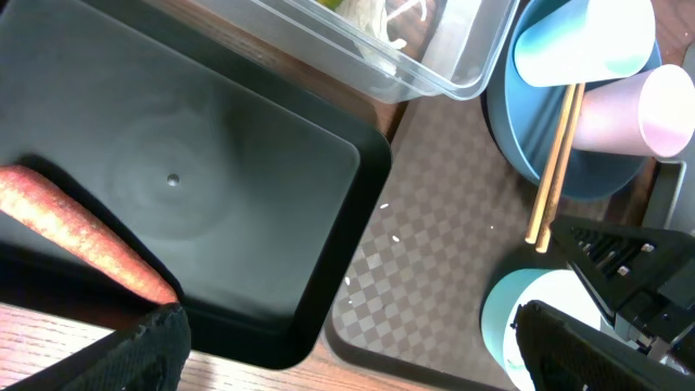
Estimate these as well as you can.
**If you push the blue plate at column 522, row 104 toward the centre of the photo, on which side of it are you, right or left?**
right

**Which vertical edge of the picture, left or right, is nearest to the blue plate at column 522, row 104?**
right

